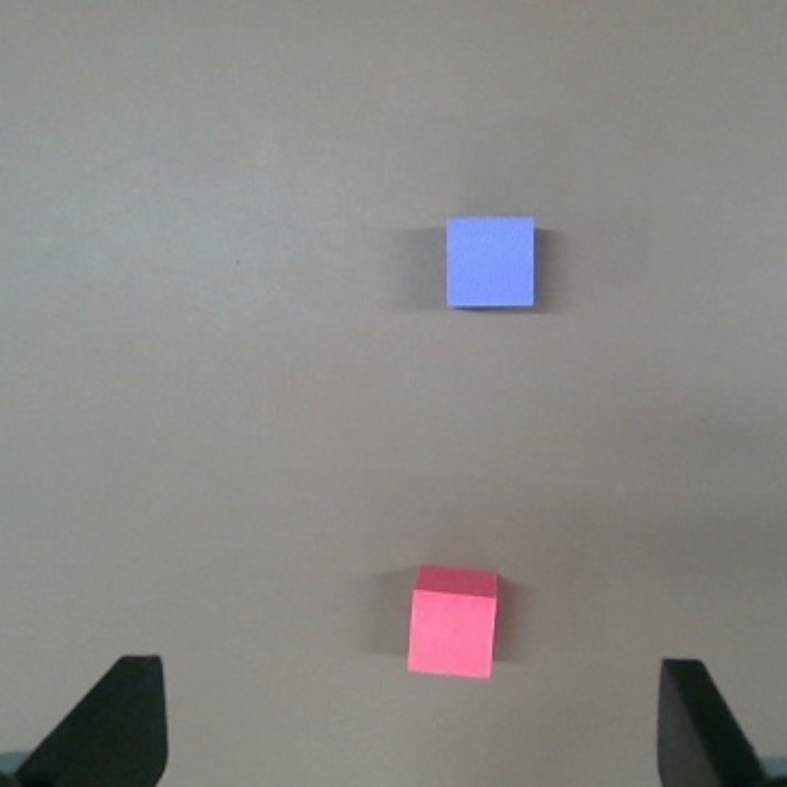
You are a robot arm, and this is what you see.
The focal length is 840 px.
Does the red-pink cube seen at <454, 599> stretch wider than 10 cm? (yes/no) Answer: No.
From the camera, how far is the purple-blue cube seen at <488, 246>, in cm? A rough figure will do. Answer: 58 cm.
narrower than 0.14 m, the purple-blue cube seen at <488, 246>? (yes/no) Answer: Yes.
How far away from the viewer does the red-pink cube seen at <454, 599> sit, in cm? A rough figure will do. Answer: 61 cm.
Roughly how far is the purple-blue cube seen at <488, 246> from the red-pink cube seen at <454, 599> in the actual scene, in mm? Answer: 254 mm.
